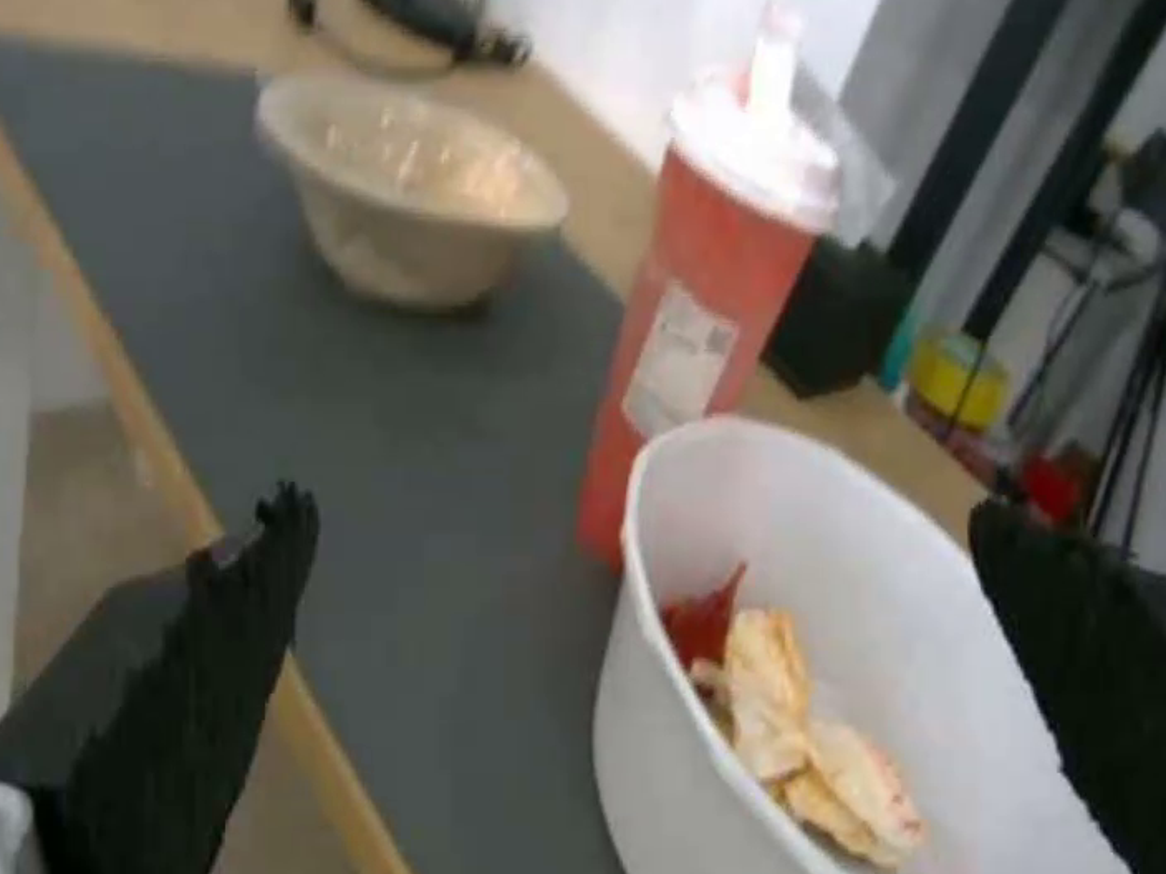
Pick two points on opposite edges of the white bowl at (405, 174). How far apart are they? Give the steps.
True span ≈ 14.2 cm
Edges: (364, 295), (431, 101)
Span in the image = √((431 − 364)² + (295 − 101)²) = 205 px
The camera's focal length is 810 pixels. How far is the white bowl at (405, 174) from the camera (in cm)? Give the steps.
Distance from the camera = focal length × true span ÷ span in the image = 810 × 14.2 ÷ 205 = 56.1 cm
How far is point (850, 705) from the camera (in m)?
0.44
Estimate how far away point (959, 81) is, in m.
0.93
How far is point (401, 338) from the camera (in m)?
0.49
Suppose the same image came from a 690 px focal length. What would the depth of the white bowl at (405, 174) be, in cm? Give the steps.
Distance from the camera = focal length × true span ÷ span in the image = 690 × 14.2 ÷ 205 = 47.8 cm
